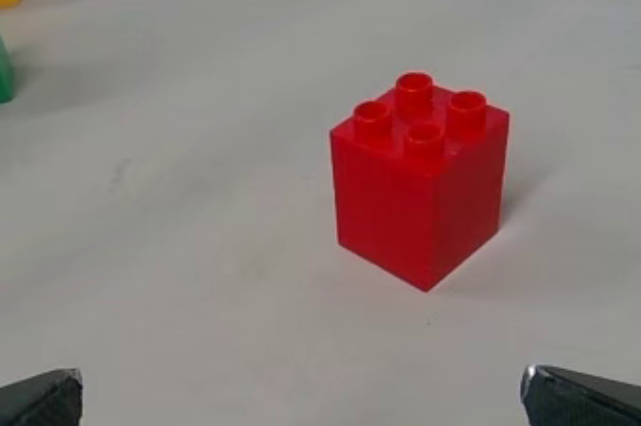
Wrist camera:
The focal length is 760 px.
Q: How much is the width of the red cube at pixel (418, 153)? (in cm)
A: Looks like 4.1 centimetres.
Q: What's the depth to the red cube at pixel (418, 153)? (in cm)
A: 16.8 centimetres from the camera.
